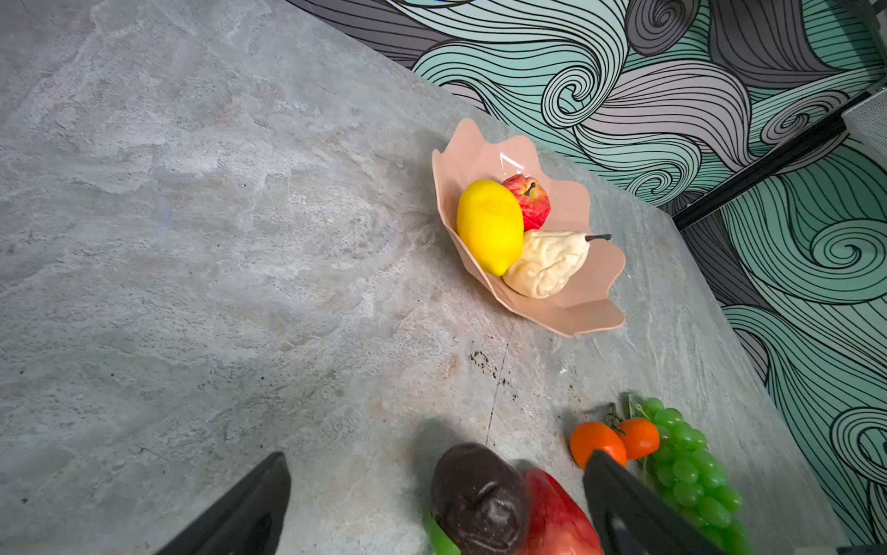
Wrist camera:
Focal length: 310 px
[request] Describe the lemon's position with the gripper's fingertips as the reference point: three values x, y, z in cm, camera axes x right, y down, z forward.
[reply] [4.4, -10.6, 17.2]
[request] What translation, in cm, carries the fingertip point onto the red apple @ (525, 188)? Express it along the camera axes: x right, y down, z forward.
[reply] [9.3, -14.7, 23.5]
